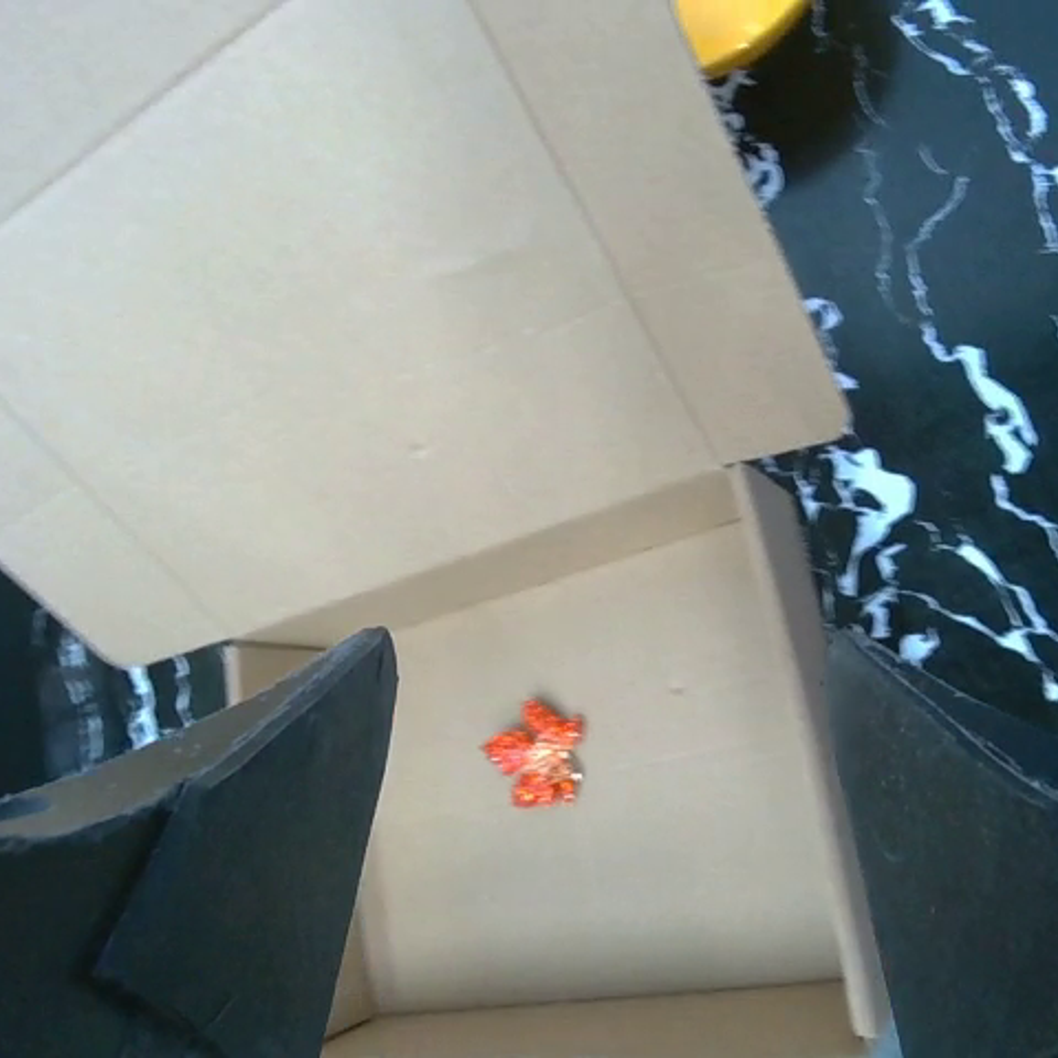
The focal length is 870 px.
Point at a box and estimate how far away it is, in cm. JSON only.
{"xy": [391, 318], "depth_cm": 28.1}
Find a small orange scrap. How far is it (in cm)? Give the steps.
Pixel: (536, 748)
Edge pixels: (533, 699), (533, 805)
Apparent span = 805 - 699 = 106 px
True span ≈ 4.6 cm
Distance from the camera = focal length * true span / apparent span = 870 * 4.6 / 106 = 37.8 cm
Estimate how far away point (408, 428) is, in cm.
30.7
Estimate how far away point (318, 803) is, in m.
0.11
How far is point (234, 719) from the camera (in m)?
0.10
